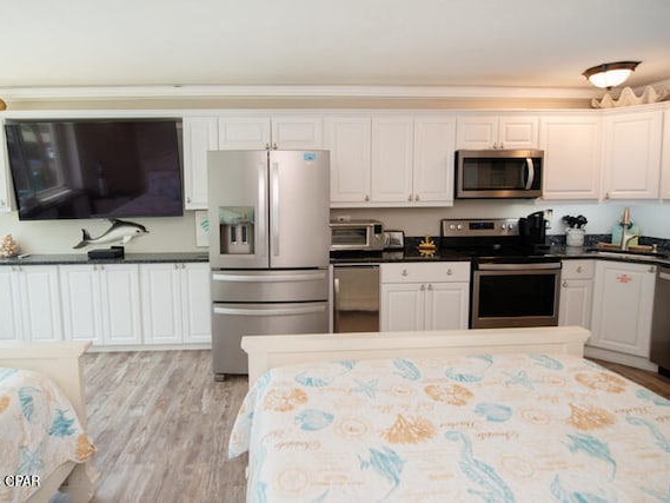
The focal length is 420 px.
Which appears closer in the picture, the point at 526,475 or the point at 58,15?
the point at 526,475

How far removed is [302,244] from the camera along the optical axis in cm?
336

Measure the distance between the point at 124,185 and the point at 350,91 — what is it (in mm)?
2322

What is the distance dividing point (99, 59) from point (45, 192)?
142 cm

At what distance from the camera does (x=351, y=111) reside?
3.84m

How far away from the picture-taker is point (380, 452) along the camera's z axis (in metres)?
1.11

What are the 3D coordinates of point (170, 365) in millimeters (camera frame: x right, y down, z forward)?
(-1428, 989, 3625)

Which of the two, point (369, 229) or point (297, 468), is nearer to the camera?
point (297, 468)

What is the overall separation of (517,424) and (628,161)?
3.57 meters

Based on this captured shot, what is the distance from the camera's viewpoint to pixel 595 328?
12.3 ft

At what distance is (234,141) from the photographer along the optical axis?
3.84 m

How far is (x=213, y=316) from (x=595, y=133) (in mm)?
3855

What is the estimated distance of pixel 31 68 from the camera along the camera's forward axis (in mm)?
3423

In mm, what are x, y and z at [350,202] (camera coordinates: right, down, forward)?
(142, -463, 3926)

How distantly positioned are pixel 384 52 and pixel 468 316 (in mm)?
2274

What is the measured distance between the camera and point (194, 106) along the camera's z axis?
408cm

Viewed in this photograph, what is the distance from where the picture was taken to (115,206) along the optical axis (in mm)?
3963

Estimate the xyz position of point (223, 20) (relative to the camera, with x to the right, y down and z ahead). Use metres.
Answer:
(-0.69, -1.41, 2.56)

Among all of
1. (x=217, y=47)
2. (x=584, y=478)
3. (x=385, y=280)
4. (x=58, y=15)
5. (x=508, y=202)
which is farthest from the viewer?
(x=508, y=202)

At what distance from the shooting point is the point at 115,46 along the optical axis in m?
2.96

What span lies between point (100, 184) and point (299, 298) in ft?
7.24

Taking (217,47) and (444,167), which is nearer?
(217,47)

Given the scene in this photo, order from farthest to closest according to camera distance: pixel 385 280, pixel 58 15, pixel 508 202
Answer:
pixel 508 202
pixel 385 280
pixel 58 15
